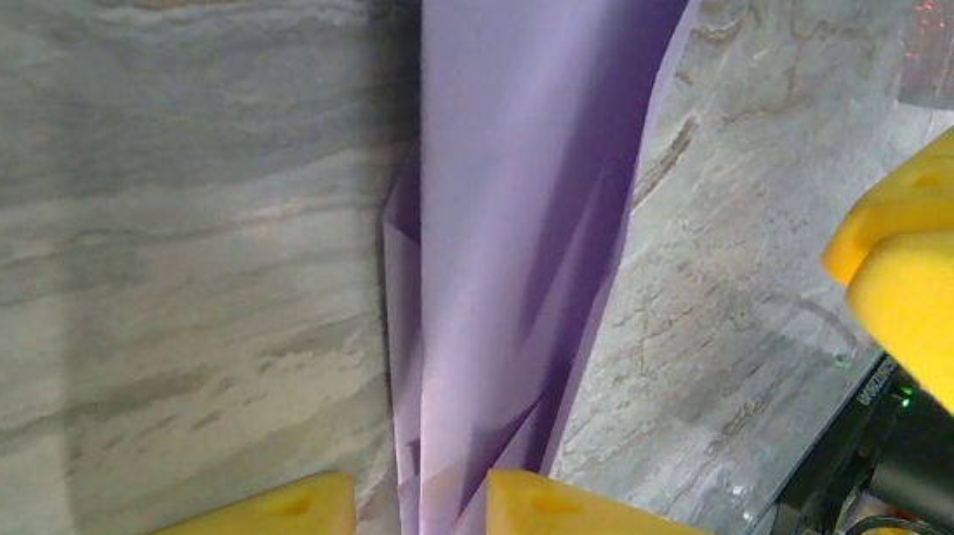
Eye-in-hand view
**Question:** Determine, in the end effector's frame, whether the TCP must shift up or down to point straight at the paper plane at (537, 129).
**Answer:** Move up.

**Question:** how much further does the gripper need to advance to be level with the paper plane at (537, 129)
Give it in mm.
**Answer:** Roughly 21 mm ahead of the tips.

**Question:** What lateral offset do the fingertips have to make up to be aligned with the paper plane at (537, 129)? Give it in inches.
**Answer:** Close to 0.6 in to the right.

